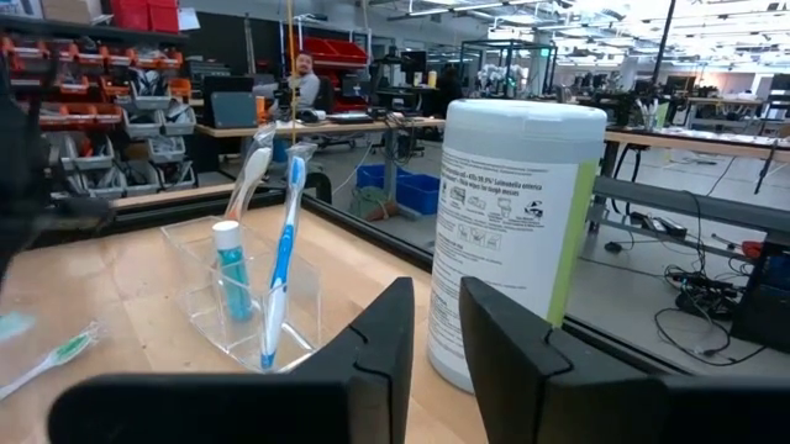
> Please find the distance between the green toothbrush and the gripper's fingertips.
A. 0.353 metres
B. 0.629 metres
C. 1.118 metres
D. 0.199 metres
A
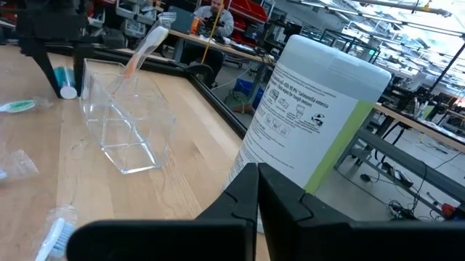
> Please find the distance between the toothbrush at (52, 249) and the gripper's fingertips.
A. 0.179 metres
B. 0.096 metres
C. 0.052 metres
A
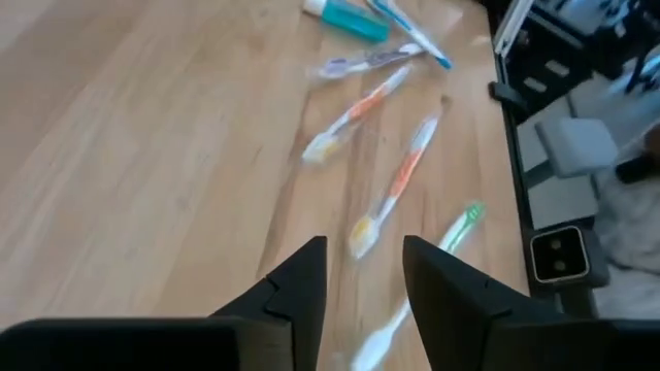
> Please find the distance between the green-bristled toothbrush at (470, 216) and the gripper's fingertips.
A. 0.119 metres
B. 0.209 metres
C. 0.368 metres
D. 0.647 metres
B
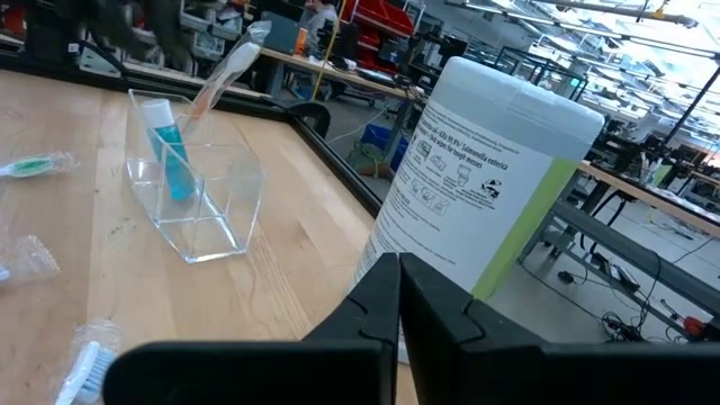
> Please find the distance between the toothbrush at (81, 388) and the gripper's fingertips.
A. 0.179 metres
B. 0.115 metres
A
